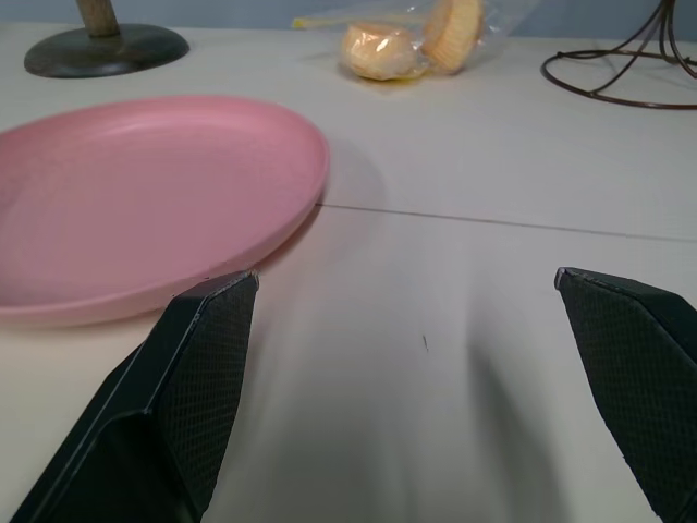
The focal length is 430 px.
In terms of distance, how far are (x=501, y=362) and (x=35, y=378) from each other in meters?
0.163

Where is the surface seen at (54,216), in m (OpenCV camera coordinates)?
(-0.147, -0.023, 0.218)

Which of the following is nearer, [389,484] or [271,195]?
[389,484]

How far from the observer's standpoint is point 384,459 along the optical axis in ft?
0.417

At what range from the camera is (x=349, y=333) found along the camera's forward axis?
16.4cm

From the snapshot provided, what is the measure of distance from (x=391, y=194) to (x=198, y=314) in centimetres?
17.7

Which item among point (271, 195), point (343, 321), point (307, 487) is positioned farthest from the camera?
point (271, 195)

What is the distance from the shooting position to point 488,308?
0.569ft

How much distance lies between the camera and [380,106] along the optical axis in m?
0.344

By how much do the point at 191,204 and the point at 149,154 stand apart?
2.67 inches

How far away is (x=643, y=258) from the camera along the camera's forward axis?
196 mm

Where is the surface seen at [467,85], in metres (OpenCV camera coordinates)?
(0.112, -0.157, 0.383)

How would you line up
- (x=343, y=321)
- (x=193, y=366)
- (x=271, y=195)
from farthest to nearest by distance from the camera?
(x=271, y=195) → (x=343, y=321) → (x=193, y=366)

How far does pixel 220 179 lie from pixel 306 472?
0.564 feet

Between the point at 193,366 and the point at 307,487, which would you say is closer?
the point at 193,366

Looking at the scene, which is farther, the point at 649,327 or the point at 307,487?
the point at 307,487

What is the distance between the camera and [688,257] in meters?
0.197

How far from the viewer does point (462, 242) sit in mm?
205

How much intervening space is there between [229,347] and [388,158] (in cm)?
21.0

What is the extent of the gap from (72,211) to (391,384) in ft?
0.611

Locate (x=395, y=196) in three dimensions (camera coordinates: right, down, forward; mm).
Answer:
(29, -35, 234)

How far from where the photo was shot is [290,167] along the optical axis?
0.811 feet

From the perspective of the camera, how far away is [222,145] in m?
0.273
